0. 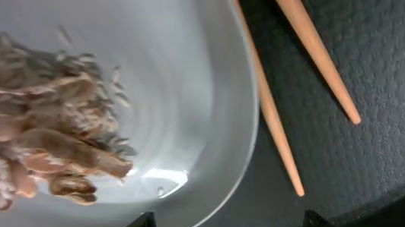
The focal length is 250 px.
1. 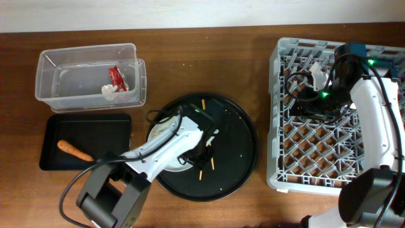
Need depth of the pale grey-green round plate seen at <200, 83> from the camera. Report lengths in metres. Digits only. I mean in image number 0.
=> 0.115
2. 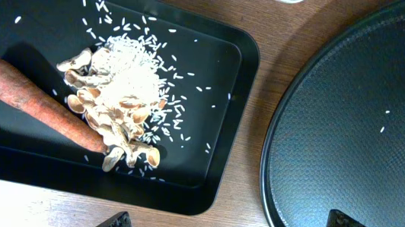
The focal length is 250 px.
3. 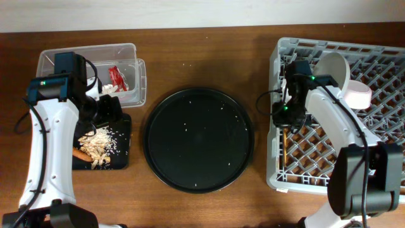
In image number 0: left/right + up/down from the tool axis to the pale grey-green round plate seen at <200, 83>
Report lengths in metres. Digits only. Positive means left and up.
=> (0.013, 0.044)
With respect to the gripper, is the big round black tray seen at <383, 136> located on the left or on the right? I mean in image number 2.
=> right
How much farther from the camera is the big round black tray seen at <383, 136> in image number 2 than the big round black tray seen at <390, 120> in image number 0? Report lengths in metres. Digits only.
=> 0.168
